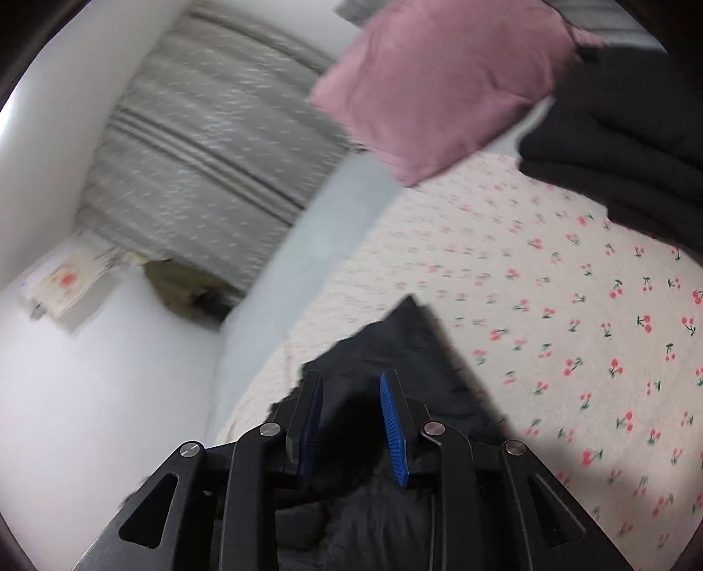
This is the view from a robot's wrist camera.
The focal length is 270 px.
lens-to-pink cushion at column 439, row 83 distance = 0.31 metres
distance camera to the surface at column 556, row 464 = 0.13 metres
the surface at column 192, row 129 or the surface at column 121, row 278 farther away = The surface at column 121, row 278
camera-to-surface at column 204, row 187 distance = 1.95 metres
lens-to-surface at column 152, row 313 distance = 1.99 metres
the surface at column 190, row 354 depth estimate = 2.04 metres
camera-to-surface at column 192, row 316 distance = 2.16 metres
